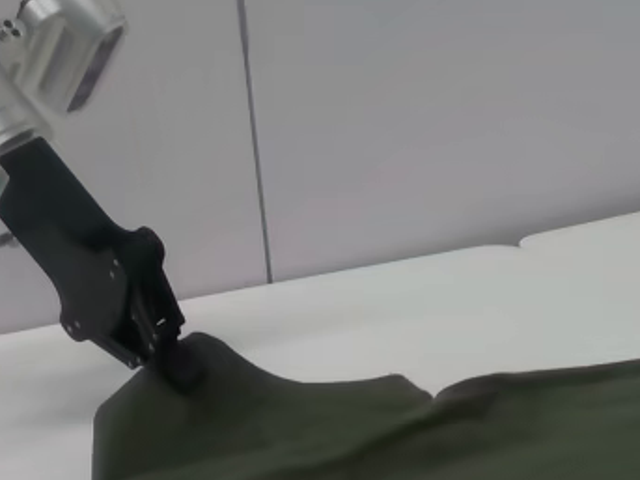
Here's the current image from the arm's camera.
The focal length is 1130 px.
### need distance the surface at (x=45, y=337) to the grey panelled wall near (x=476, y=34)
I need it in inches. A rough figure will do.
approx. 16 in

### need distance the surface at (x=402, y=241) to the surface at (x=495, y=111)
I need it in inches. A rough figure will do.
approx. 5 in

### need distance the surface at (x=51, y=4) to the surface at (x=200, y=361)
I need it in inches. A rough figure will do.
approx. 8 in

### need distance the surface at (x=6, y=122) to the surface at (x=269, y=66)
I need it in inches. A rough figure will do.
approx. 11 in

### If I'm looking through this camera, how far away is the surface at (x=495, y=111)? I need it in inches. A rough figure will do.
approx. 37 in

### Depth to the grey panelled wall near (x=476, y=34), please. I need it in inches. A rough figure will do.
approx. 36 in

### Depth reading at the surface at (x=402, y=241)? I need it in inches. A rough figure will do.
approx. 36 in

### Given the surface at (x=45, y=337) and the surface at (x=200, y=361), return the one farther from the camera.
the surface at (x=45, y=337)

